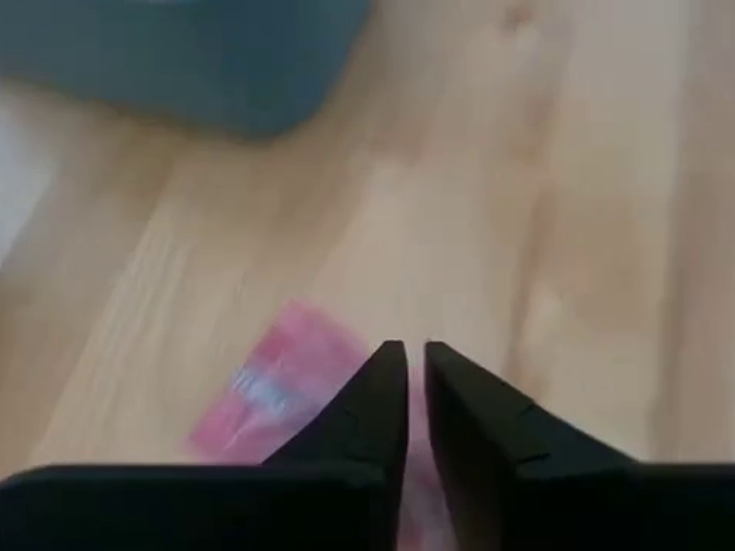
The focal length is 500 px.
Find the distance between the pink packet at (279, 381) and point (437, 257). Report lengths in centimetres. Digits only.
6.9
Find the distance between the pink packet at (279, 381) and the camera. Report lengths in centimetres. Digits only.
16.4
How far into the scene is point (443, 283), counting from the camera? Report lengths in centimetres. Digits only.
17.3
